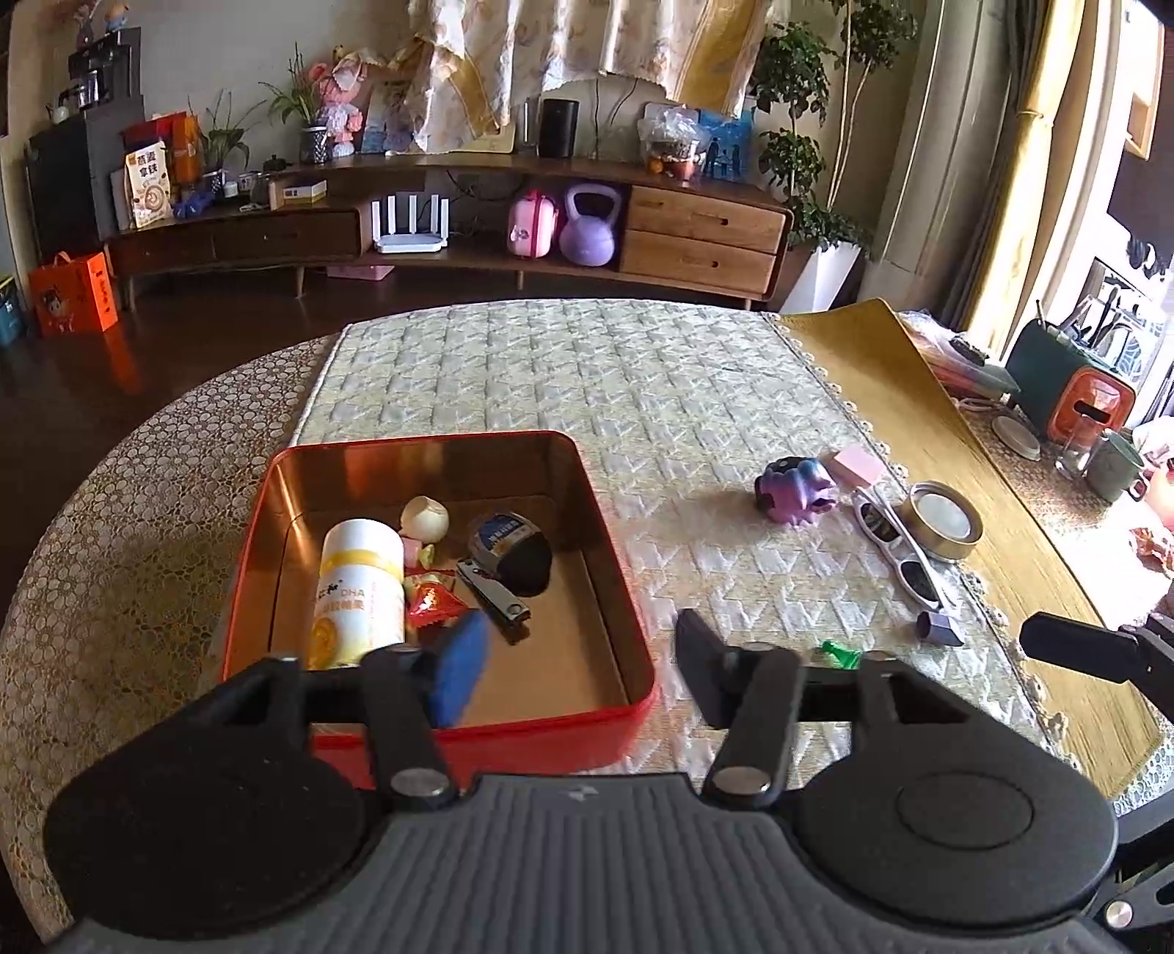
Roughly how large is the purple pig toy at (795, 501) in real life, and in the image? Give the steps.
Physical span ~ 4.7 cm
Endpoints: (795, 457), (795, 525)
Span in the image = 525 - 457 = 68 px
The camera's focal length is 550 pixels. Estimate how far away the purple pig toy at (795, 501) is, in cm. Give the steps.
Distance from the camera = focal length * physical span / span in the image = 550 * 4.7 / 68 = 38.0 cm
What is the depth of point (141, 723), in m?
0.209
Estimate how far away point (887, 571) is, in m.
0.358
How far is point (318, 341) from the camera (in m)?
0.518
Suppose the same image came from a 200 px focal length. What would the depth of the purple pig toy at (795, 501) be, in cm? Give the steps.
Distance from the camera = focal length * physical span / span in the image = 200 * 4.7 / 68 = 13.8 cm
